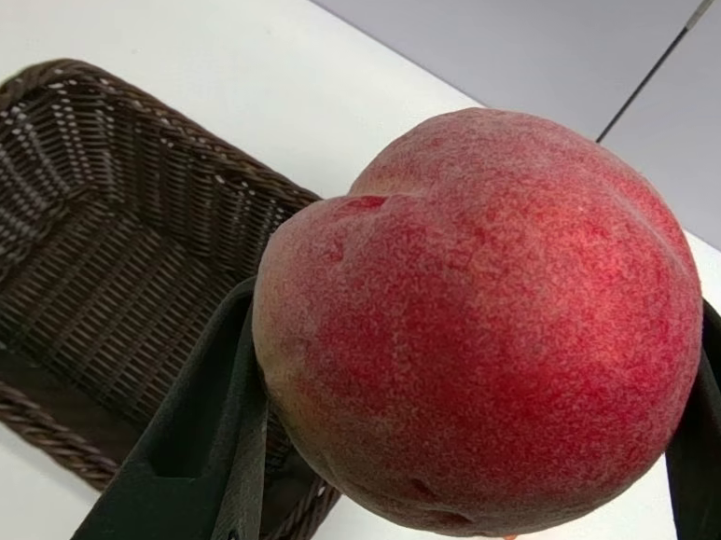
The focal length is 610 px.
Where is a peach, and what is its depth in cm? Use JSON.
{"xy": [478, 295], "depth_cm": 8.1}
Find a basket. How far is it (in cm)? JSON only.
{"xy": [35, 260], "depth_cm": 42.2}
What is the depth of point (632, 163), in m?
0.511
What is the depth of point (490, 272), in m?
0.081
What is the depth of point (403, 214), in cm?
8.7
